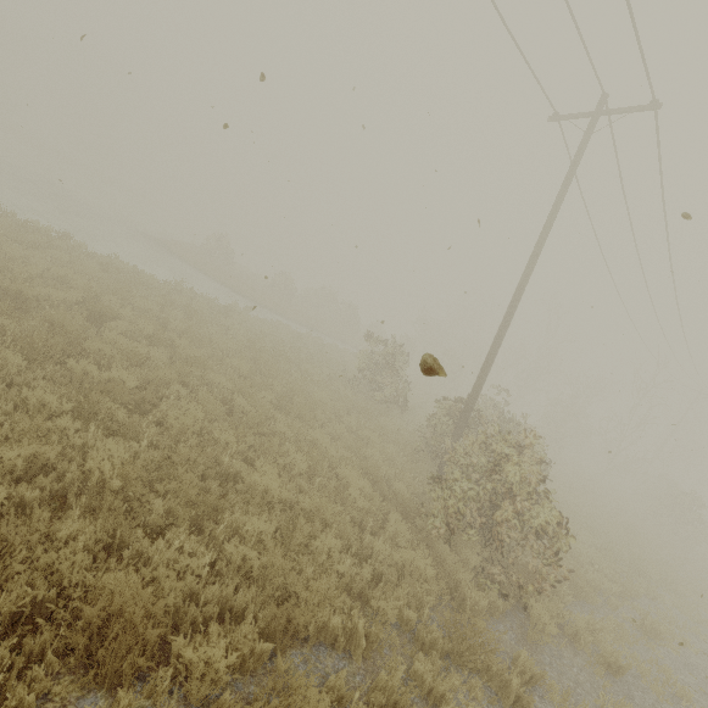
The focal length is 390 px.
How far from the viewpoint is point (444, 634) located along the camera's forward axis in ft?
18.8

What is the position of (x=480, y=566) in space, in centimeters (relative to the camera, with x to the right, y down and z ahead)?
(245, 412, 769)

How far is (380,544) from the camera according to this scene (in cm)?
643

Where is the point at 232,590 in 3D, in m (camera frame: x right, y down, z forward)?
(-1.32, 2.55, 4.18)

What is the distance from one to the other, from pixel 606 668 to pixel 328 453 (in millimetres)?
6244

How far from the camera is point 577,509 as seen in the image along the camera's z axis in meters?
16.8

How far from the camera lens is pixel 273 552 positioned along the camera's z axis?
4781mm

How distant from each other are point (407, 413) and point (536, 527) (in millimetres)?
9814

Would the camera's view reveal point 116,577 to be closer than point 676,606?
Yes

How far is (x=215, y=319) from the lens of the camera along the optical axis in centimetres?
1486

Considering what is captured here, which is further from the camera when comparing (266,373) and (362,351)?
(362,351)

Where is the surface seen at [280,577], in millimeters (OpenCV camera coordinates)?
(-901, 2733, 4771)

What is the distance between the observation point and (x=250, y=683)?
365cm

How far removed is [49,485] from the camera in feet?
14.3

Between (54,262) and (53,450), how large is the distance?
362 inches

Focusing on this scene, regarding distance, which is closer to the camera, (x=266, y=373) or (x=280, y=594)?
(x=280, y=594)

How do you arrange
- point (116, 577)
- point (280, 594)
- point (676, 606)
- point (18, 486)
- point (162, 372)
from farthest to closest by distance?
point (676, 606)
point (162, 372)
point (280, 594)
point (18, 486)
point (116, 577)

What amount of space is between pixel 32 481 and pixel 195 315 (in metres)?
9.16

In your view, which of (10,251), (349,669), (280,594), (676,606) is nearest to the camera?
(349,669)

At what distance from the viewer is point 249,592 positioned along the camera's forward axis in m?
4.30
